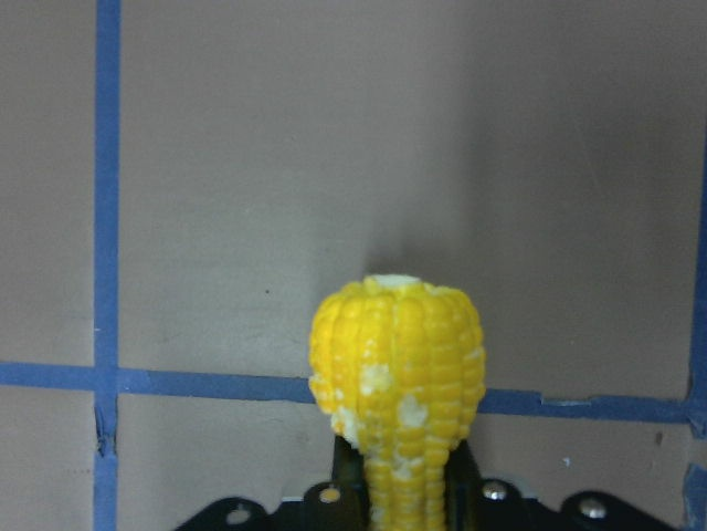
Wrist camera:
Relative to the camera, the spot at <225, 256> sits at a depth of 20.6 cm.
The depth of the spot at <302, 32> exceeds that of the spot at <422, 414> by 7.6 cm.
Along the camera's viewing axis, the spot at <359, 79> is 20.0 cm out.
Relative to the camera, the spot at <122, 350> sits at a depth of 20.9 cm.
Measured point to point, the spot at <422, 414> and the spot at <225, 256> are 11.4 cm apart.
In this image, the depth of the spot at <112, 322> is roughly 20.8 cm.
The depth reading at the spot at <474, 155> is 20.0 cm.
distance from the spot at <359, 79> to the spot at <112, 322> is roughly 13.9 cm
